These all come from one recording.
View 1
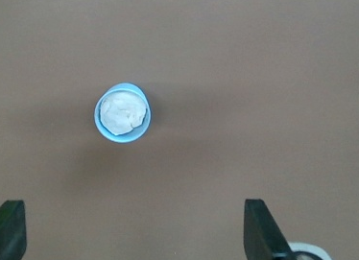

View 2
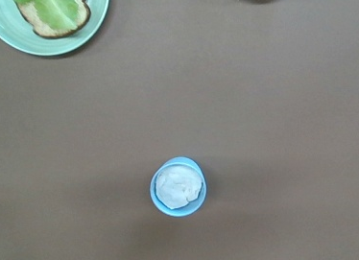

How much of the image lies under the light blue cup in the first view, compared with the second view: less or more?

More.

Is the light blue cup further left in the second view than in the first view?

No.

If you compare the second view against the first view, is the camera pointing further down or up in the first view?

Down.

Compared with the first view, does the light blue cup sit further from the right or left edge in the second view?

Left.

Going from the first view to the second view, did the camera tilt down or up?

Up.

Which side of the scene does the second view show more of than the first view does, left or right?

Left.

